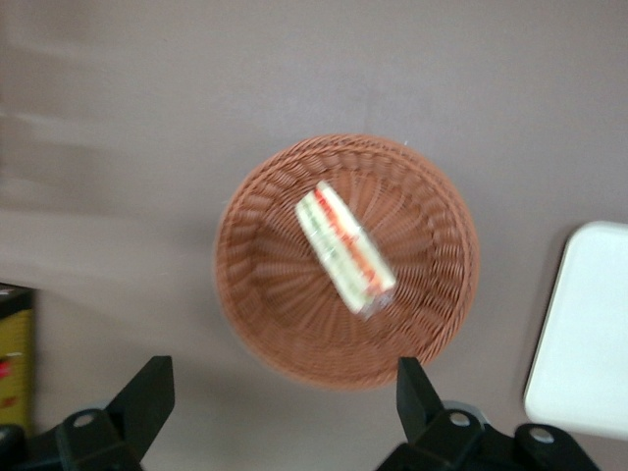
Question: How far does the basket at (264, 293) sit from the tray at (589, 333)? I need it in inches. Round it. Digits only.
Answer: 16

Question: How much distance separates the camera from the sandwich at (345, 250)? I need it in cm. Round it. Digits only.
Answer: 37

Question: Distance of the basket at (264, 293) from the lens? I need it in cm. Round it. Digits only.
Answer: 47

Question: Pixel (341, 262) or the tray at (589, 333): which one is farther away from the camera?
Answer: tray at (589, 333)

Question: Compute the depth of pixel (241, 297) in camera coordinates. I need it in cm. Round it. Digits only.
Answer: 45

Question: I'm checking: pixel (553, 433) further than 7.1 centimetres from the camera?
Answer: Yes.

